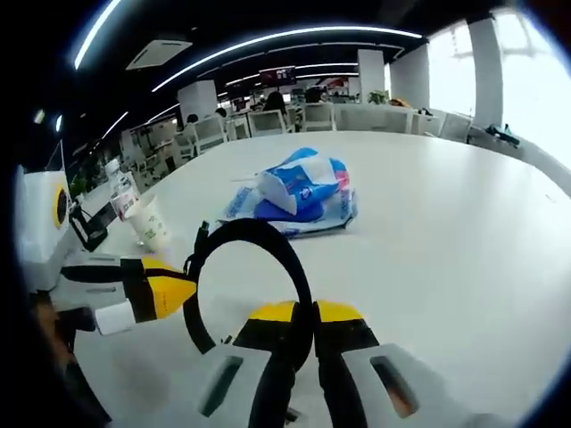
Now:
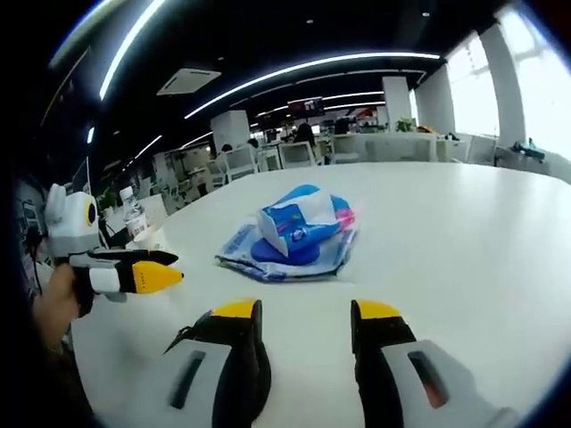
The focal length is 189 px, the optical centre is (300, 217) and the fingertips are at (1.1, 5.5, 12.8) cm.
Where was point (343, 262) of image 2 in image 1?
[351, 216]
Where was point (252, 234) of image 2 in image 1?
[251, 197]
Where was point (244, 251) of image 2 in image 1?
[246, 212]
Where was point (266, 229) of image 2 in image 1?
[270, 190]
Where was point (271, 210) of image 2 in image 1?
[278, 171]
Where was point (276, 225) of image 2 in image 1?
[284, 184]
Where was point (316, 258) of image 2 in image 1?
[321, 215]
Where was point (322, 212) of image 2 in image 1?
[324, 173]
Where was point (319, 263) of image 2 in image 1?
[327, 219]
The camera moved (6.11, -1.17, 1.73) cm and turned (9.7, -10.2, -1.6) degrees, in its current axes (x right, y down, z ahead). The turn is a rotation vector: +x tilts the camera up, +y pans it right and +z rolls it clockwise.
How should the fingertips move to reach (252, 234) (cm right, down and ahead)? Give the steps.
Match in image 1: (251, 197)
Lens distortion: small
Corrected for the turn = (251, 197) rotated by (-9.7, 10.2, 1.6) degrees = (286, 228)
Disparity in x = 286 − 252 = 34 px
Pixels from centre = 286 − 300 = -14 px
Depth = (focal length × move right − pixels from centre × move ahead) / disparity = (189 × 6.11 − (-14) × 1.73) / 34 = (1154.79 − (-24.22)) / 34 = 1179.01 / 34 = 34.7 cm
Right of the camera ≈ -9.1 cm
Down from the camera ≈ 3.2 cm
Offset = (right, down, depth) − fingertips = (-9.1, 3.2, 34.7) − (1.1, 5.5, 12.8) = (-10.2, -2.3, 21.9) cm
Between the fingers? no
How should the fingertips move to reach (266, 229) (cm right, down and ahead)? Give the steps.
Match in image 1: (270, 190)
Lens distortion: small
Corrected for the turn = (270, 190) rotated by (-9.7, 10.2, 1.6) degrees = (304, 222)
Disparity in x = 304 − 266 = 38 px
Pixels from centre = 304 − 300 = 4 px
Depth = (focal length × move right − pixels from centre × move ahead) / disparity = (189 × 6.11 − 4 × 1.73) / 38 = (1154.79 − 6.92) / 38 = 1147.87 / 38 = 30.2 cm
Right of the camera = (x − centre x) × depth / focal length = (266 − 300) × 30.2 / 189 = -5.4 cm
Down from the camera = (y − centre y) × depth / focal length = (229 − 217) × 30.2 / 189 = 1.9 cm
Offset = (right, down, depth) − fingertips = (-5.4, 1.9, 30.2) − (1.1, 5.5, 12.8) = (-6.5, -3.6, 17.4) cm
Between the fingers? no
